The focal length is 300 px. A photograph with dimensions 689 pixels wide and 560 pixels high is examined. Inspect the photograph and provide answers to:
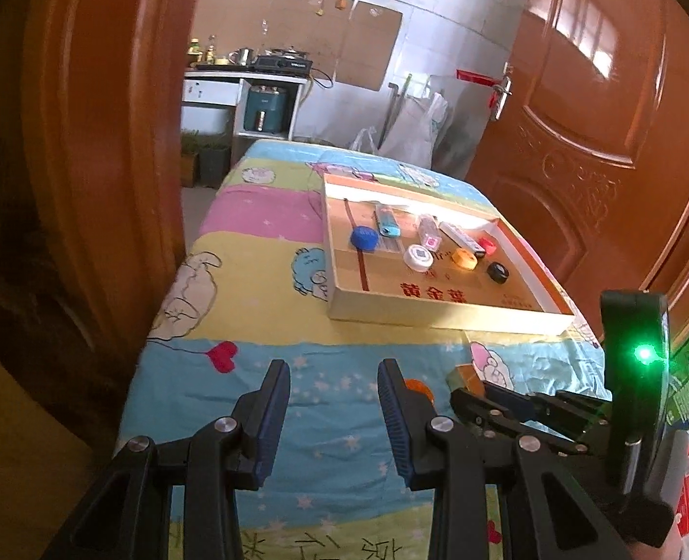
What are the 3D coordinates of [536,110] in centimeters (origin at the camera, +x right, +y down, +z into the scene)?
(62.4, -55.2, 70.1)

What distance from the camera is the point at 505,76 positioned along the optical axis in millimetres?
814

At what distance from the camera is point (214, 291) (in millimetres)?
222

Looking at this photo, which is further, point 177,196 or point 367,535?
point 177,196

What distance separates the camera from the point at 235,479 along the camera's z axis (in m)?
0.062

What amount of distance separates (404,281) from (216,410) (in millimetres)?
209

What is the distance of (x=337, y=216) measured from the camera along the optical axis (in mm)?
358

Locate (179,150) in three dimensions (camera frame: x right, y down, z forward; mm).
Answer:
(-133, -107, 200)

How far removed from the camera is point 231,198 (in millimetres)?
339

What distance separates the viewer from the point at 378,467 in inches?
6.00

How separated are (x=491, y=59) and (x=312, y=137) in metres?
1.552

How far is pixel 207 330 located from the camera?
19.4cm

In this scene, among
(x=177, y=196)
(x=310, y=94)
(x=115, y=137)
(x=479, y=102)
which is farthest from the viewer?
(x=310, y=94)

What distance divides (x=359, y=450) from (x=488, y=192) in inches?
41.44

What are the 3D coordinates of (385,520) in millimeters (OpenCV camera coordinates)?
(25, 135, 127)

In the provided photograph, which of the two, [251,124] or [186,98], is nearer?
[186,98]

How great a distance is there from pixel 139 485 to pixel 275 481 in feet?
0.346

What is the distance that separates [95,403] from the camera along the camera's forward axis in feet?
0.384

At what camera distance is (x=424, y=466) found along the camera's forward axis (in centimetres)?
6.4

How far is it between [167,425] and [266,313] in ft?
0.372

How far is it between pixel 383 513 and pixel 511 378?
0.170m

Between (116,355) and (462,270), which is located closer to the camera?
(116,355)

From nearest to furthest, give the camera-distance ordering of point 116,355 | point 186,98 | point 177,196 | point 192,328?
point 116,355
point 192,328
point 177,196
point 186,98
